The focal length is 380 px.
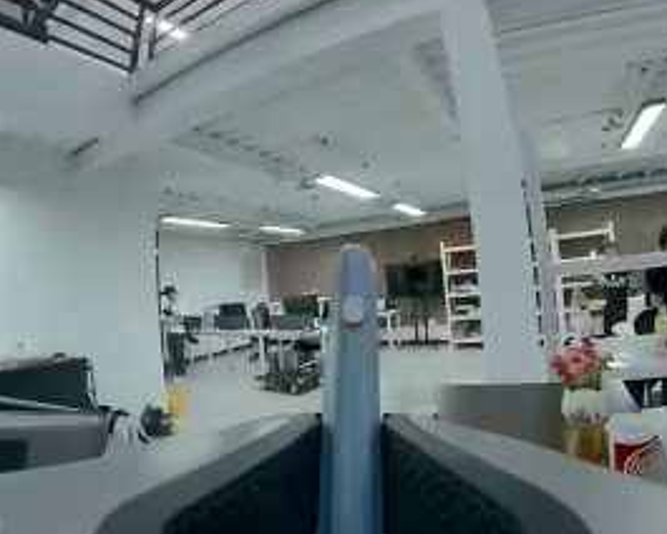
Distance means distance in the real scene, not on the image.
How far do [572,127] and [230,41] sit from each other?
10.740 feet

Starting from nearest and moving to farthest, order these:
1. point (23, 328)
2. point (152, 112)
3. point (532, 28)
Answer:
point (532, 28)
point (152, 112)
point (23, 328)

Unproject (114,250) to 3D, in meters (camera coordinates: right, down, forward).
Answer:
(-2.253, -0.148, 3.629)

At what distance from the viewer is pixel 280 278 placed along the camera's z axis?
21.864ft

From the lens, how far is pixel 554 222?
5.317m

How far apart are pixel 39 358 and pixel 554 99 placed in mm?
4705

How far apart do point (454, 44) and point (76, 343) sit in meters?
3.802

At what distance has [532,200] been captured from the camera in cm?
129.3

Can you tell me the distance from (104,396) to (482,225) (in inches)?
147.14

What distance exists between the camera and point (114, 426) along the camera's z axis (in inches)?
114.09

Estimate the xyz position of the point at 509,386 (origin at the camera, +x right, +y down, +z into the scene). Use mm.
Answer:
(577, 402, 1158)

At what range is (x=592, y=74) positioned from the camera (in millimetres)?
2271

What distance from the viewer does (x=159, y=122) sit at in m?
2.316

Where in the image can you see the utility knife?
(353, 414)

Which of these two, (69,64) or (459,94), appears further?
(69,64)

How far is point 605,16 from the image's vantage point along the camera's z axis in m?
1.627

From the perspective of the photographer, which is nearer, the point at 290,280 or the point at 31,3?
the point at 31,3

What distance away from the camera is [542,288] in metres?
1.272
